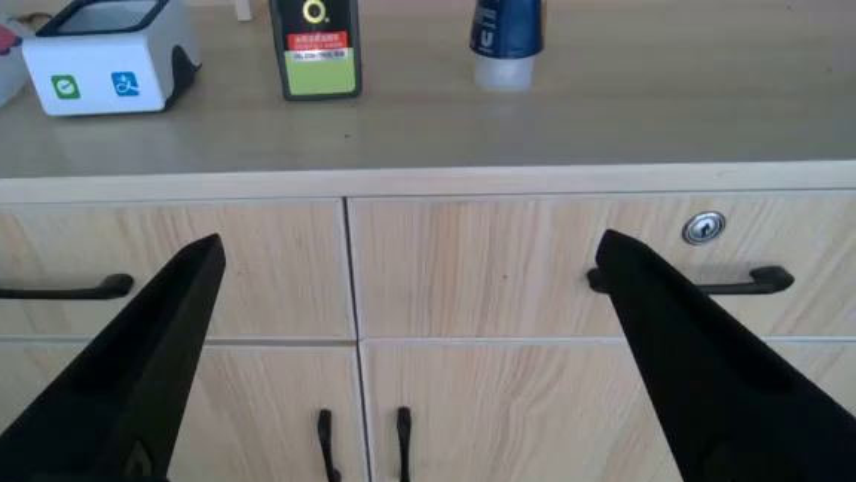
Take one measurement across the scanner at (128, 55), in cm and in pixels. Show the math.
True size ≈ 13.1 cm
Opposite edges: (25, 61), (198, 52)
Size in the image = sqrt((198 - 25)^2 + (61 - 52)^2) = 173 px
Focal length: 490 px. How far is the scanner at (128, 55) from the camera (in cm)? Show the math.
Depth = focal length * true size / size in the image = 490 * 13.1 / 173 = 37.1 cm
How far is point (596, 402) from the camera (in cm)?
45.8
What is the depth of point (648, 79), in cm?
40.5
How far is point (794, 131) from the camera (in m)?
0.33
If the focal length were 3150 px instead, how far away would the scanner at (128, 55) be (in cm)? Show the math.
Depth = focal length * true size / size in the image = 3150 * 13.1 / 173 = 238.5 cm
